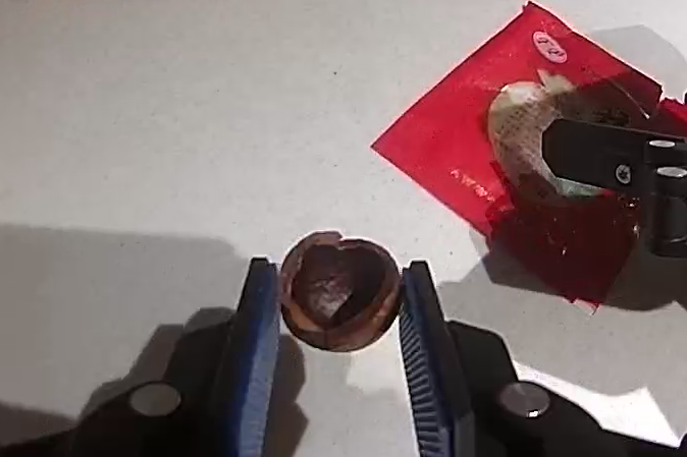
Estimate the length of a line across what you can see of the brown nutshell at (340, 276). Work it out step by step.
True size ≈ 2.4 cm
Edges: (340, 235), (340, 352)
Size in the image = 352 − 235 = 117 px
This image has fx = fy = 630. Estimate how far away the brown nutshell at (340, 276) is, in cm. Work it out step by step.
Depth = focal length × true size / size in the image = 630 × 2.4 / 117 = 12.9 cm
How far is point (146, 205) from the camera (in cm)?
18.5
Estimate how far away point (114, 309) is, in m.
0.164
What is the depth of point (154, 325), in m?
0.163
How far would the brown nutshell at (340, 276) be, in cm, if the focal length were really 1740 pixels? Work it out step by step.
Depth = focal length × true size / size in the image = 1740 × 2.4 / 117 = 35.7 cm
